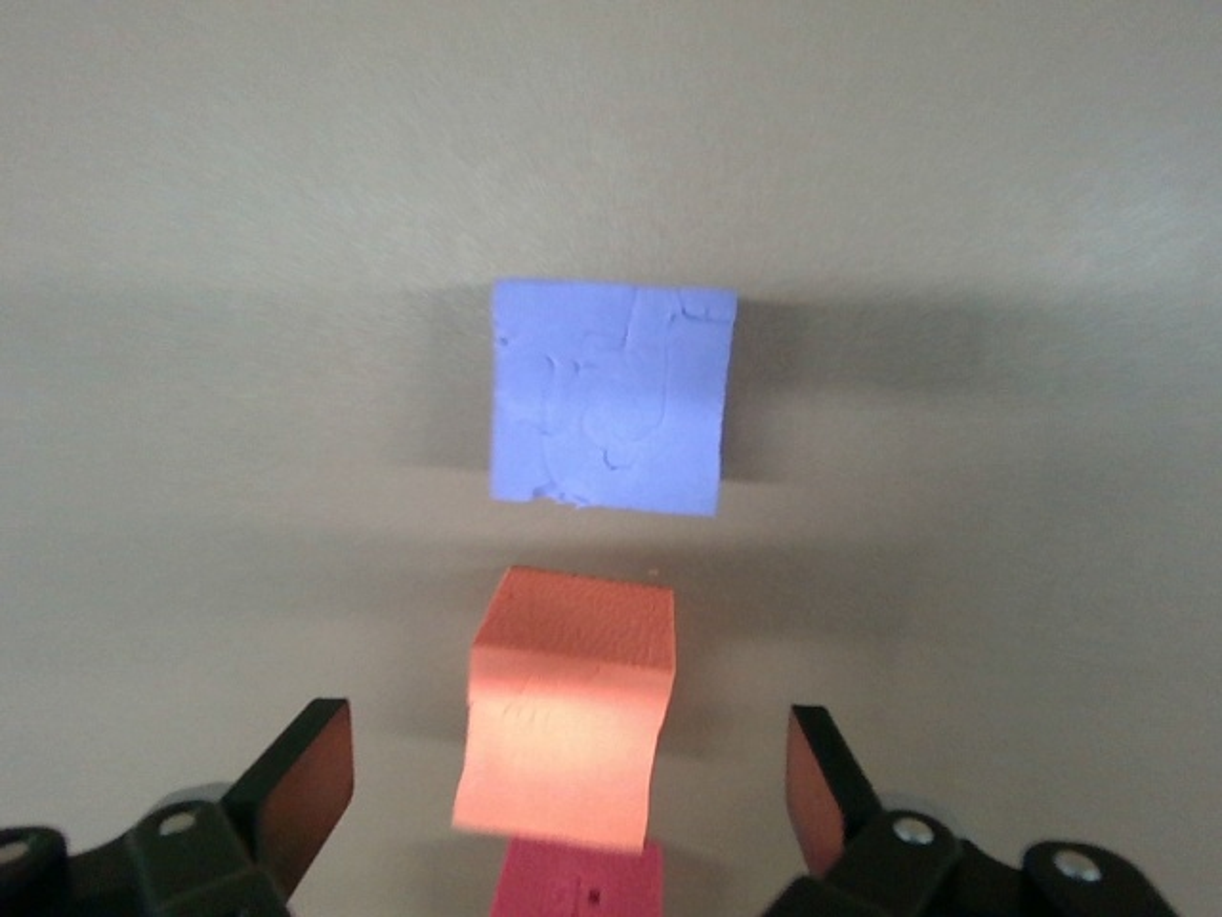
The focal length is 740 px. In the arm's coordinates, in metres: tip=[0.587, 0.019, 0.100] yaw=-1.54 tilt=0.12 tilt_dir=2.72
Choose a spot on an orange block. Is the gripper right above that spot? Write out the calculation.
Orange block: at (573, 711)
Going straight down, the gripper lands at: (594, 627)
Gap right in the picture ≈ -0.006 m
Gap up in the picture ≈ -0.019 m
Picture right, in the arm's axes = (cos(yaw), sin(yaw)) = (cos(-1.54), sin(-1.54)) = (0.031, -1.000)
Picture up, in the arm's axes = (-sin(yaw), cos(yaw)) = (1.000, 0.031)
Move = gap right × picture right + gap up × picture up = -0.006 × (0.031, -1.000) + (-0.019) × (1.000, 0.031) = (-0.019, 0.005) m
Goal = tip + move = (0.587, 0.019) + (-0.019, 0.005) = (0.568, 0.024) m
Length of the move = √((-0.019)² + 0.005²) = 0.01965 m
Lined up (within 0.02 m)? 0.01965 < 0.02, so yes
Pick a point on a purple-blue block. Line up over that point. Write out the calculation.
Purple-blue block: at (611, 396)
Going straight down, the gripper lands at: (594, 627)
Gap right in the picture ≈ 0.008 m
Gap up in the picture ≈ 0.074 m
Picture right, in the arm's axes = (cos(yaw), sin(yaw)) = (cos(-1.54), sin(-1.54)) = (0.031, -1.000)
Picture up, in the arm's axes = (-sin(yaw), cos(yaw)) = (1.000, 0.031)
Move = gap right × picture right + gap up × picture up = 0.008 × (0.031, -1.000) + 0.074 × (1.000, 0.031) = (0.074, -0.006) m
Goal = tip + move = (0.587, 0.019) + (0.074, -0.006) = (0.661, 0.013) m
Length of the move = √(0.074² + (-0.006)²) = 0.074 m
Lined up before the move (within 0.02 m)? 0.074 ≥ 0.02, so no
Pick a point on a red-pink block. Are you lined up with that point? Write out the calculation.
Red-pink block: at (575, 883)
Going straight down, the gripper lands at: (594, 627)
Gap right in the picture ≈ -0.011 m
Gap up in the picture ≈ -0.109 m
Picture right, in the arm's axes = (cos(yaw), sin(yaw)) = (cos(-1.54), sin(-1.54)) = (0.031, -1.000)
Picture up, in the arm's axes = (-sin(yaw), cos(yaw)) = (1.000, 0.031)
Move = gap right × picture right + gap up × picture up = -0.011 × (0.031, -1.000) + (-0.109) × (1.000, 0.031) = (-0.109, 0.008) m
Goal = tip + move = (0.587, 0.019) + (-0.109, 0.008) = (0.478, 0.027) m
Length of the move = √((-0.109)² + 0.008²) = 0.109 m
Lined up (within 0.02 m)? 0.109 ≥ 0.02, so no
